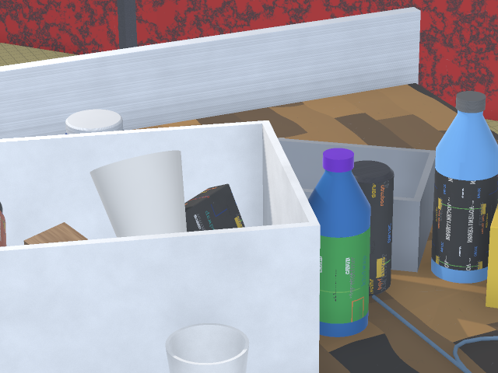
Range to the cup at (143, 194)? In cm, please. Answer: Looking through the camera, the cup at (143, 194) is about 138 cm away.
Tell me the distance from the viewpoint to the bottle at (342, 246). In cm, please. Answer: From the viewpoint of this photo, the bottle at (342, 246) is 143 cm away.
Distance to pixel (420, 5) exceeds distance to pixel (174, 272) by how much? In cm, please. Answer: How much farther pixel (420, 5) is than pixel (174, 272) from the camera: 314 cm.
What's the distance to pixel (366, 153) from the camera position? In cm, please. Answer: Pixel (366, 153) has a depth from the camera of 171 cm.
Depth of pixel (443, 174) from the viewer? In cm, please. Answer: In camera coordinates, pixel (443, 174) has a depth of 154 cm.
Which lies at a shorter distance from the camera: pixel (46, 123) or pixel (136, 263)? Answer: From the camera's viewpoint, the closer of pixel (46, 123) and pixel (136, 263) is pixel (136, 263).
Can you measure pixel (136, 263) to the bottle at (342, 246)? In cm, please. Answer: Straight-line distance, pixel (136, 263) to the bottle at (342, 246): 23 cm.
Can you estimate how far the cup at (143, 194) is from pixel (443, 174)? In cm, please. Answer: The Euclidean distance from pixel (443, 174) to the cup at (143, 194) measures 34 cm.
